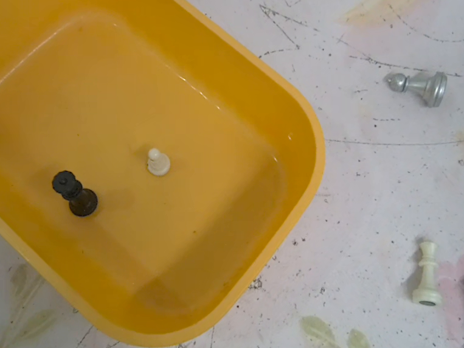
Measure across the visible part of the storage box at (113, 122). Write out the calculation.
Real size ≈ 16.3 cm
Edge pixels: (6, 240), (208, 19)
Size in the image = √((208 - 6)² + (240 - 19)²) = 299 px
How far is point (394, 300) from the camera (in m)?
0.278
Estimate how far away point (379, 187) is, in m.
0.302
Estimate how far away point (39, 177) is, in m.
0.283
